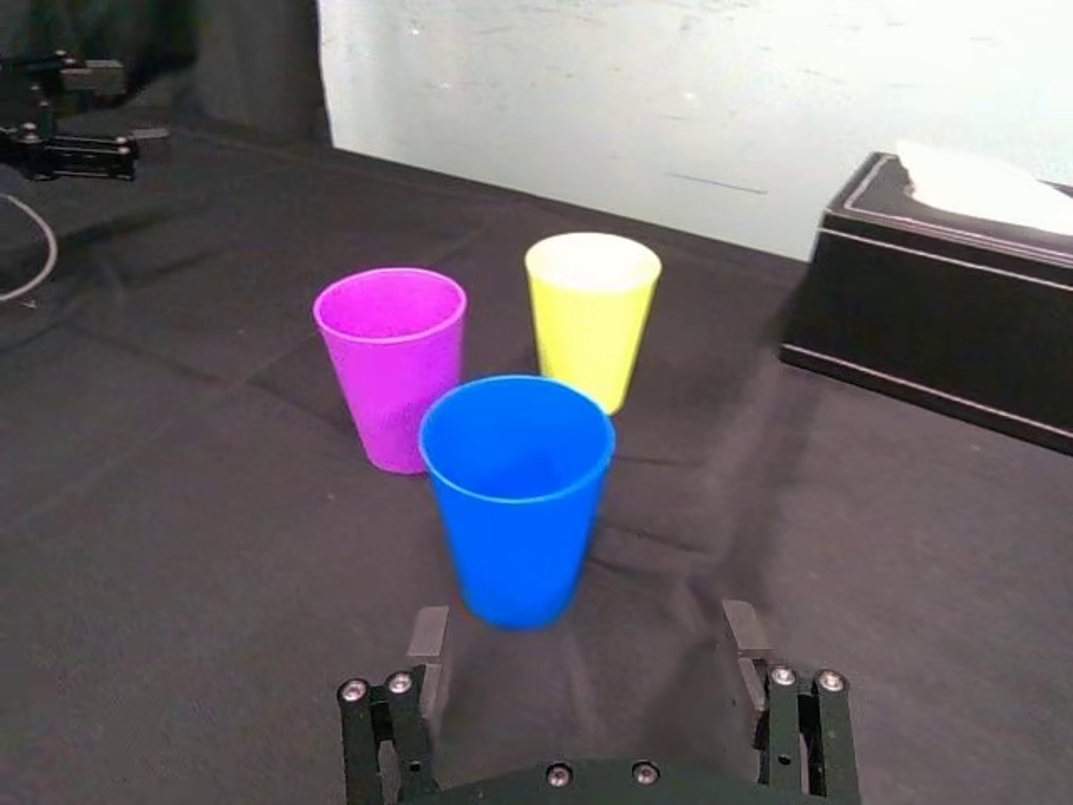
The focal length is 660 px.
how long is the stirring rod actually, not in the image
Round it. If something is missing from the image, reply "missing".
missing
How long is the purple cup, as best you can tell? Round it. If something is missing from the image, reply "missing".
4 inches
